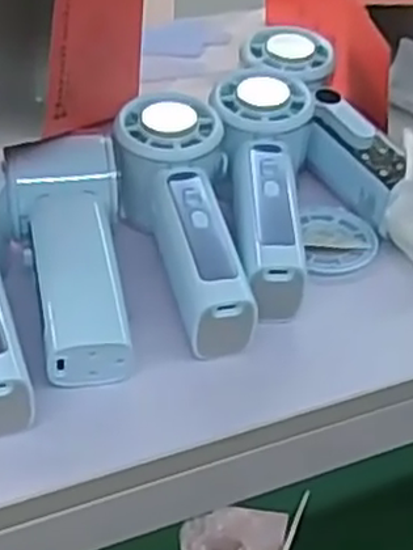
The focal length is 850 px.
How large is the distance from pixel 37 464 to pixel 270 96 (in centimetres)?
24.5

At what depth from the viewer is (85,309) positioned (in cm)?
39.5

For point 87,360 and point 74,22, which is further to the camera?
point 74,22

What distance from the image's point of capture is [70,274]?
411 mm

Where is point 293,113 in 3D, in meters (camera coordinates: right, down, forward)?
(0.047, -0.088, 0.483)

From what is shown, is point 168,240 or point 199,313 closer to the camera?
point 199,313

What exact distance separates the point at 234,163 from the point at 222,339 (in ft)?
0.40

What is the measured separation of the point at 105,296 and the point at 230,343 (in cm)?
6.3

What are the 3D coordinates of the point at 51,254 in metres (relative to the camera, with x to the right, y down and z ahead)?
(-0.076, -0.010, 0.420)

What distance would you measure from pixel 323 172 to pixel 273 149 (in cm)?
5.3

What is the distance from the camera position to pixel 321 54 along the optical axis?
53.4cm

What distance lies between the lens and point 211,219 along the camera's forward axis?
0.42 metres

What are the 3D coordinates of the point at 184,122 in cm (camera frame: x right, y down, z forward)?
(-1.2, -8.0, 46.3)

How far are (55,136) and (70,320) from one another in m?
0.11

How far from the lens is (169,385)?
16.16 inches

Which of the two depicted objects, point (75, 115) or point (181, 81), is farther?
point (181, 81)

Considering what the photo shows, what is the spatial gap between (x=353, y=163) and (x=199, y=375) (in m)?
0.16

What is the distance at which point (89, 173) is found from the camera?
45.2 centimetres

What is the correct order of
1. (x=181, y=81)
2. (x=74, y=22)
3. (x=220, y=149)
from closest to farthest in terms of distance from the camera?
(x=74, y=22)
(x=220, y=149)
(x=181, y=81)

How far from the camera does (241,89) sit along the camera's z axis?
49.0 cm

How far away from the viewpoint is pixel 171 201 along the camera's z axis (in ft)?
1.44

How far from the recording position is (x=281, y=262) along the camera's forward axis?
0.42 meters

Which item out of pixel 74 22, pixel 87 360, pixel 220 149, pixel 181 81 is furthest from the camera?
pixel 181 81
